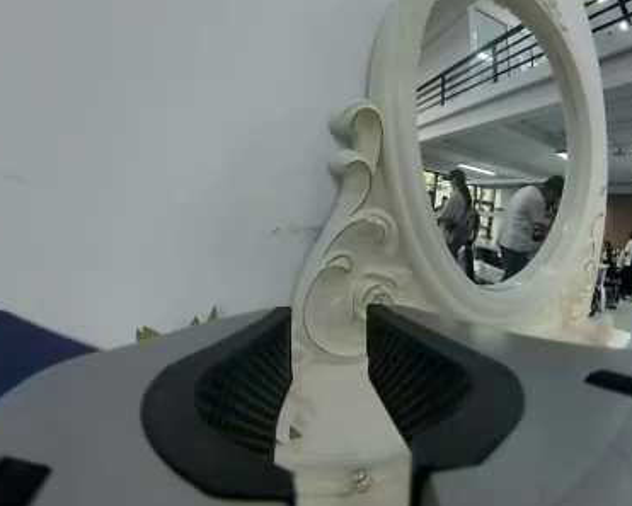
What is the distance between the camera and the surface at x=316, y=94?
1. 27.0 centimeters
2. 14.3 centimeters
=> 1
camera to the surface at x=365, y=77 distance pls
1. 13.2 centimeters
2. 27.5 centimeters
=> 2
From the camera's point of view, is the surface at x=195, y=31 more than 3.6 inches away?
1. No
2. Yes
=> 2
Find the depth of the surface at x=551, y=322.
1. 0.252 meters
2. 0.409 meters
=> 2
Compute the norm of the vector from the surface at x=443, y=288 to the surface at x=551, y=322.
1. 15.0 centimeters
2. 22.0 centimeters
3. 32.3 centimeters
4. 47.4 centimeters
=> 3
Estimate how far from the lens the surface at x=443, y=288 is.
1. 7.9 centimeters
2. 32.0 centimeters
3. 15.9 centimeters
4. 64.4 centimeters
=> 2
